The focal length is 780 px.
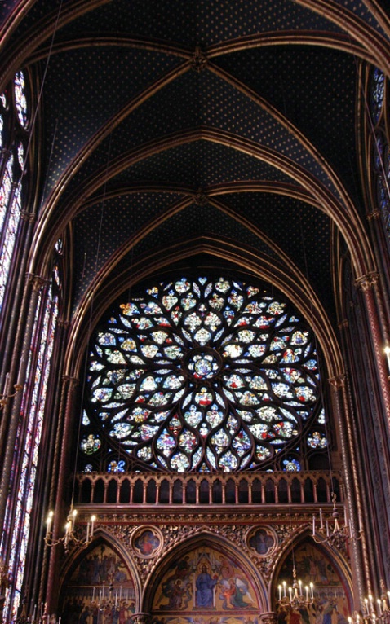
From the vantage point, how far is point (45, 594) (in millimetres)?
17109

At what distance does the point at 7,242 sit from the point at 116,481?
7082 mm

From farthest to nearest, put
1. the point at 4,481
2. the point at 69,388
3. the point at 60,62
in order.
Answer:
the point at 69,388
the point at 60,62
the point at 4,481

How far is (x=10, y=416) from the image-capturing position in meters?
14.5

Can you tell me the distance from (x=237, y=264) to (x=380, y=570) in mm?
10008

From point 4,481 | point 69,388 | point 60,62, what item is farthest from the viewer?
point 69,388

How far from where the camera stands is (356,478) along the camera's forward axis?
59.3 ft

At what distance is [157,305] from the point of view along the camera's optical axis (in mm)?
23141

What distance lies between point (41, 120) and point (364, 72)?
7.06m

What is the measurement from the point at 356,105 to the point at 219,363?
321 inches

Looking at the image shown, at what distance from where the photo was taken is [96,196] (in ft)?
63.8

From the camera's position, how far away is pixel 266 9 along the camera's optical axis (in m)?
16.0

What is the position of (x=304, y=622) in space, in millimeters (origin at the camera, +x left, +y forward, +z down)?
(-2482, 17750, 7040)

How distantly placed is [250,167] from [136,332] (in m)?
5.89

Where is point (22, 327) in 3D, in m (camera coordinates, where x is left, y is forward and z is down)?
(3.37, 15.34, 0.31)

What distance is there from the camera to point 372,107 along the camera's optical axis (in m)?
16.8

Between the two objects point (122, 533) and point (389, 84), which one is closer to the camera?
point (389, 84)

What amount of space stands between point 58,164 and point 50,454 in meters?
6.78

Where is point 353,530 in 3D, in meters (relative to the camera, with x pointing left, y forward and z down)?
(-3.57, 17.66, 4.93)

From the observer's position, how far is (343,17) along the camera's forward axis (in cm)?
1448

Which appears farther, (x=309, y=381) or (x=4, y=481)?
(x=309, y=381)

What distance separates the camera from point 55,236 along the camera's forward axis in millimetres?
17172
